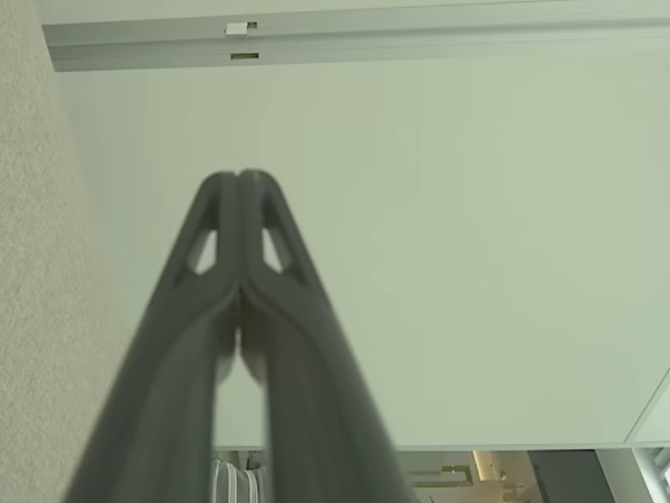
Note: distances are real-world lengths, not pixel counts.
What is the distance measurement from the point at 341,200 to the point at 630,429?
96.3cm

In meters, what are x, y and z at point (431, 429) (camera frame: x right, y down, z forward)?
(0.202, 0.373, 1.491)

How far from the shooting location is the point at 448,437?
4.965 ft

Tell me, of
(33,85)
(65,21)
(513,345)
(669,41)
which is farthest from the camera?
(513,345)

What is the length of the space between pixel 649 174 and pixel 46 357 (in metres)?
0.893

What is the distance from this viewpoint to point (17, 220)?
0.324 m

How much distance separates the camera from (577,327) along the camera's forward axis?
1252 millimetres

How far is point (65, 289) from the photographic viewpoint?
41.0 centimetres

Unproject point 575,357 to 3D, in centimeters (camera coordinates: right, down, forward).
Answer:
(44.3, 19.0, 132.2)

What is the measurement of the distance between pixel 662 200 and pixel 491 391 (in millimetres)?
533

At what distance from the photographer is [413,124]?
2.840ft

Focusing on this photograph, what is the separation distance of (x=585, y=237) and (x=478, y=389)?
43.8cm

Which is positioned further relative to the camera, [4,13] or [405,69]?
[405,69]

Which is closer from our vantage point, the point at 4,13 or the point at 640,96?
the point at 4,13

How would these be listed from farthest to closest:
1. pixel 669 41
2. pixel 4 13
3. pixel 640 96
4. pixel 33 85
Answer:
pixel 640 96 → pixel 669 41 → pixel 33 85 → pixel 4 13

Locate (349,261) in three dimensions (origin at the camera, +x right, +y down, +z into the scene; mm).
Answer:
(24, 14, 1061)

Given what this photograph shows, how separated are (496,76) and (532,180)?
203 mm

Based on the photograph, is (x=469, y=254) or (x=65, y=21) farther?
(x=469, y=254)

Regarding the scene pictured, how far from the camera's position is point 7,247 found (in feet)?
1.020

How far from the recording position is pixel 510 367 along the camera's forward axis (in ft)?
4.374

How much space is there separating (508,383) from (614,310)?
0.852ft

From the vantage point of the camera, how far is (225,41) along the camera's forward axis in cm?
72.7

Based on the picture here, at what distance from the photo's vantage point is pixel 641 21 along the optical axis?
0.768 m
